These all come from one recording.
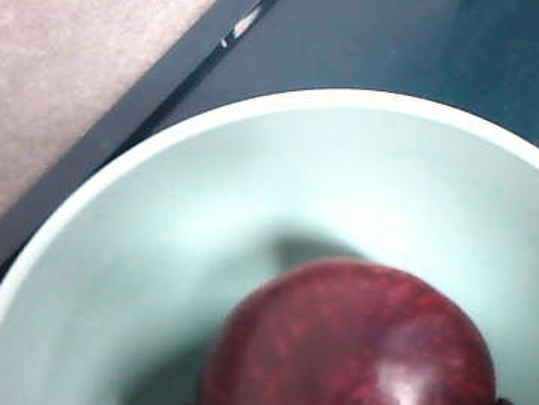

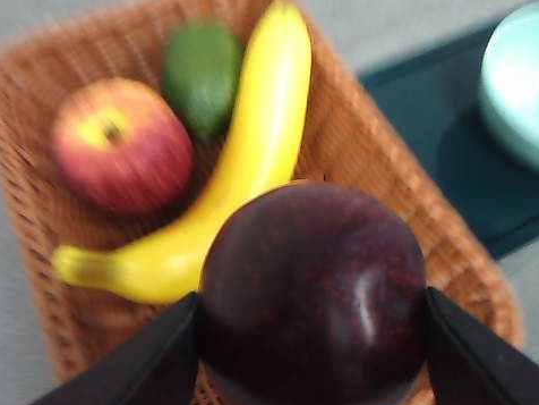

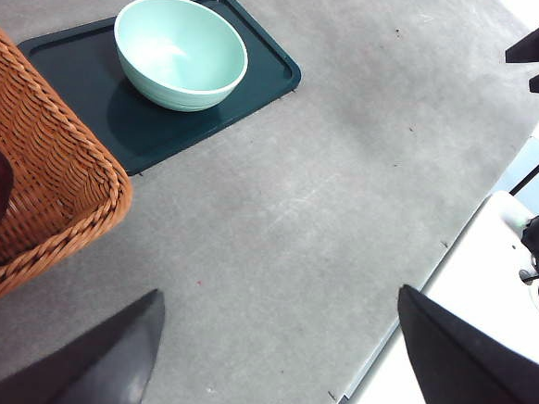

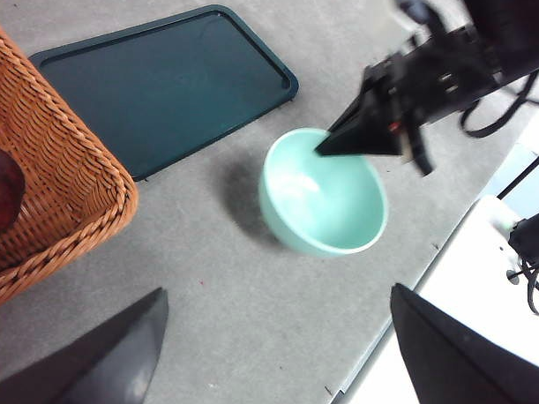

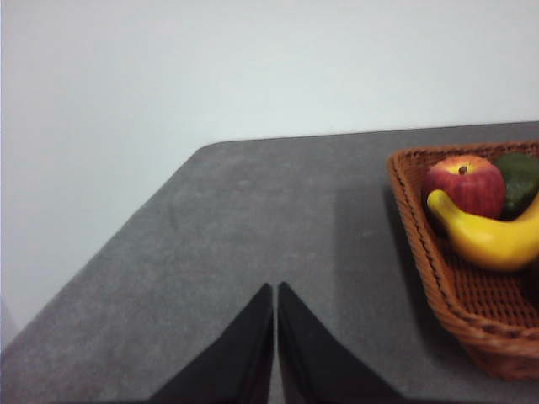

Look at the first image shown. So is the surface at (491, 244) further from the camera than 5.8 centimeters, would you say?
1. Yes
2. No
1.
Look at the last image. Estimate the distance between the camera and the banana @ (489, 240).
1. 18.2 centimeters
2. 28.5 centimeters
2.
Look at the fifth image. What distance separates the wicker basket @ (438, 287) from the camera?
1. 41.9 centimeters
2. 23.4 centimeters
2.
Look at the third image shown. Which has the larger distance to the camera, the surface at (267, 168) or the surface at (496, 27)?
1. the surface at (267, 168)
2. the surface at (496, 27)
2.
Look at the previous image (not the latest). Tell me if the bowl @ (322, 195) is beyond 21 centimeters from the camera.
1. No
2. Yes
2.
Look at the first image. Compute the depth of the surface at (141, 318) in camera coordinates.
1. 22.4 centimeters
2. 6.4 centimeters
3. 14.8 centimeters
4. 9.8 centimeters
3.
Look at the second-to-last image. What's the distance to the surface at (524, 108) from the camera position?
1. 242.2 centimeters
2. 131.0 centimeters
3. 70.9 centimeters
3.
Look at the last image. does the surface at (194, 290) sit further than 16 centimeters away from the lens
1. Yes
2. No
1.
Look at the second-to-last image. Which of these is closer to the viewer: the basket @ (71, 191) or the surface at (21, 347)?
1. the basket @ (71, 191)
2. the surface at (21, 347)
2.
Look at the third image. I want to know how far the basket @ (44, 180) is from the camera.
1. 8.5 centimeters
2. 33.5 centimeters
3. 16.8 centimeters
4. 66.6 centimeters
2.
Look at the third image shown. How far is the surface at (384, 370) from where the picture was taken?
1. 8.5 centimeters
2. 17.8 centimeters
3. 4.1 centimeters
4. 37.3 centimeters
4.
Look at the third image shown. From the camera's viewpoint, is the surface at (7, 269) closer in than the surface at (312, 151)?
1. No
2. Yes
2.
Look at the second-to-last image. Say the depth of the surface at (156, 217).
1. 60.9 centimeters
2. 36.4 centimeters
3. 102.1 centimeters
2.
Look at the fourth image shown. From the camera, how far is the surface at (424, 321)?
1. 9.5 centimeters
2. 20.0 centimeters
1.
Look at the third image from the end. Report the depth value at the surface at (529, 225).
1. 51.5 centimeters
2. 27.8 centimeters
1.
